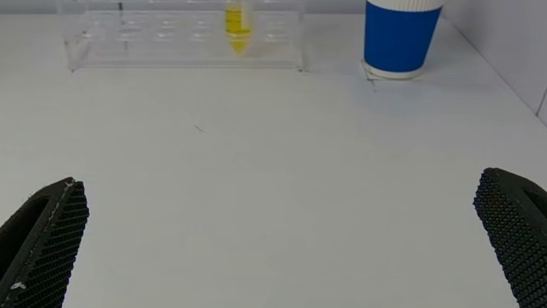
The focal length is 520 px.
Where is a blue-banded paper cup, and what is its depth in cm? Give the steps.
Location: (401, 4)
Endpoints: (365, 19), (436, 21)
Span in pixels = √((436 − 365)² + (21 − 19)²) = 71 px
Actual span ≈ 6.3 cm
Depth = focal length × actual span / span in pixels = 520 × 6.3 / 71 = 46.1 cm
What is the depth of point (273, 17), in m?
0.554
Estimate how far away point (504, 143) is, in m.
0.412
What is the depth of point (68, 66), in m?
0.527
